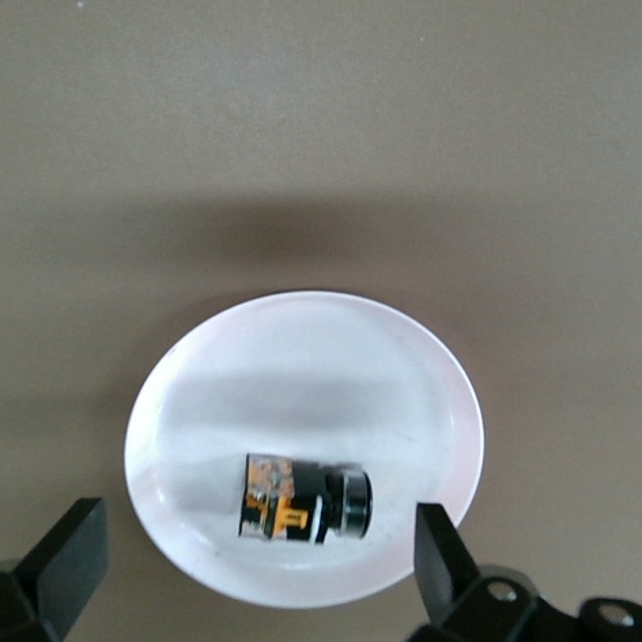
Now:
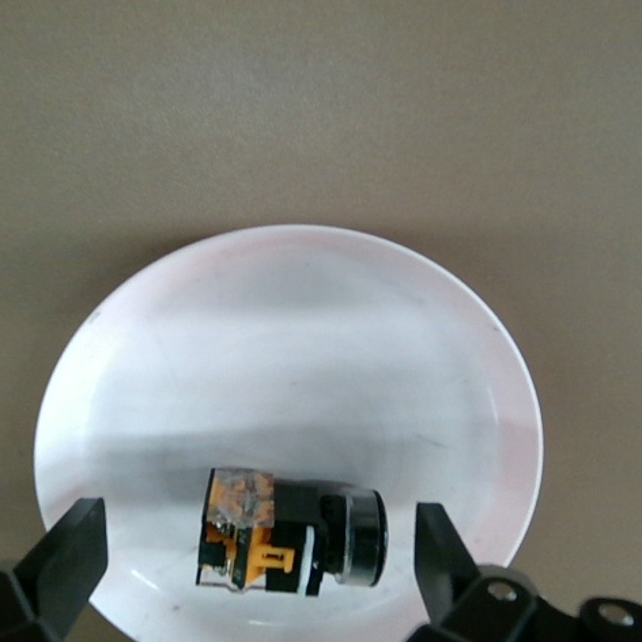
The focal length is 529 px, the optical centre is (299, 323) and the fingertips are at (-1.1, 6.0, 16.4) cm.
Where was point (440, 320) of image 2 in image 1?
[413, 353]
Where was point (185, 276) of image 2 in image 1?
[233, 321]
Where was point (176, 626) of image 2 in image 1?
[218, 566]
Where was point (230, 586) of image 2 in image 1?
[262, 537]
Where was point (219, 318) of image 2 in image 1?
[256, 349]
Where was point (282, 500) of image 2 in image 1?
[299, 478]
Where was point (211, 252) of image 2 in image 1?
[253, 306]
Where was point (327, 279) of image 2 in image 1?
[334, 324]
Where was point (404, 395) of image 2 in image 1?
[387, 405]
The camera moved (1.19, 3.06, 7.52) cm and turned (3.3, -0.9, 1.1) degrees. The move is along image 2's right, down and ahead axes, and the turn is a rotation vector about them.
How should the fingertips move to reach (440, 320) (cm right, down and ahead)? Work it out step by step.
Match in image 1: (413, 353)
Lens distortion: small
Corrected for the turn = (413, 353) rotated by (-3.3, 0.9, -1.1) degrees = (423, 382)
Parallax in y = 382 - 320 = 62 px
Pixels from centre = 382 - 323 = 59 px
Depth = (focal length · move down - pixels from centre · move ahead) / parallax = (529 · 3.06 - 59 · 7.52) / 62 = (1618.74 - 443.68) / 62 = 1175.06 / 62 = 19.0 cm
Right of the camera = (x - centre x) · depth / focal length = (440 - 299) · 19.0 / 529 = 5.1 cm
Down from the camera = (y - centre y) · depth / focal length = (320 - 323) · 19.0 / 529 = -0.1 cm
Offset = (right, down, depth) - fingertips = (5.1, -0.1, 19.0) - (-1.1, 6.0, 16.4) = (6.2, -6.1, 2.6) cm
If I closed now, would that point be between the fingertips? no
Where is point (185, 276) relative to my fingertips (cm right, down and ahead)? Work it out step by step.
Match in image 1: (233, 321)
Lens distortion: small
Corrected for the turn = (233, 321) rotated by (-3.3, 0.9, -1.1) degrees = (242, 353)
Parallax in y = 353 - 276 = 77 px
Pixels from centre = 353 - 323 = 30 px
Depth = (focal length · move down - pixels from centre · move ahead) / parallax = (529 · 3.06 - 30 · 7.52) / 77 = (1618.74 - 225.6) / 77 = 1393.14 / 77 = 18.1 cm
Right of the camera = (x - centre x) · depth / focal length = (185 - 299) · 18.1 / 529 = -3.9 cm
Down from the camera = (y - centre y) · depth / focal length = (276 - 323) · 18.1 / 529 = -1.6 cm
Offset = (right, down, depth) - fingertips = (-3.9, -1.6, 18.1) - (-1.1, 6.0, 16.4) = (-2.8, -7.6, 1.7) cm
If I closed now, would that point be between the fingertips? no
